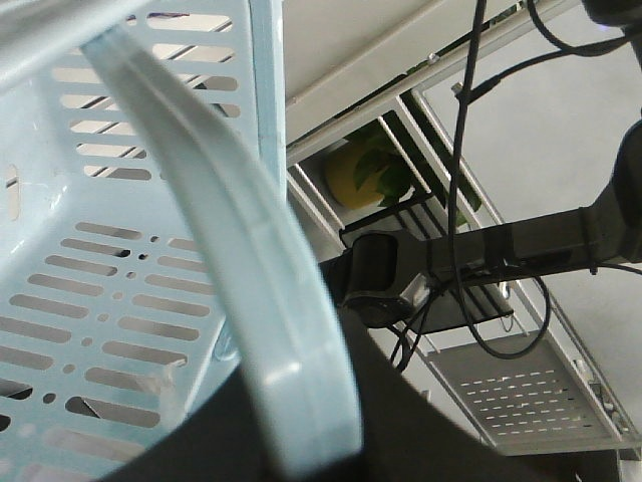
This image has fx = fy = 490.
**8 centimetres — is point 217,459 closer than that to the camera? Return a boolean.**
true

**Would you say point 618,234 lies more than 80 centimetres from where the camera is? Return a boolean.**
false

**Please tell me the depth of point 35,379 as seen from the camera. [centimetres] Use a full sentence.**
The distance from the camera to point 35,379 is 26.5 centimetres.

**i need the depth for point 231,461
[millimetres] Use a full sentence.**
The range from the camera to point 231,461 is 61 millimetres.

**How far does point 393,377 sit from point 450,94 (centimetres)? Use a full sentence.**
The actual distance between point 450,94 and point 393,377 is close to 99.6 centimetres.

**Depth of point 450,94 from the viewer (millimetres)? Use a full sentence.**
Relative to the camera, point 450,94 sits at a depth of 1002 millimetres.

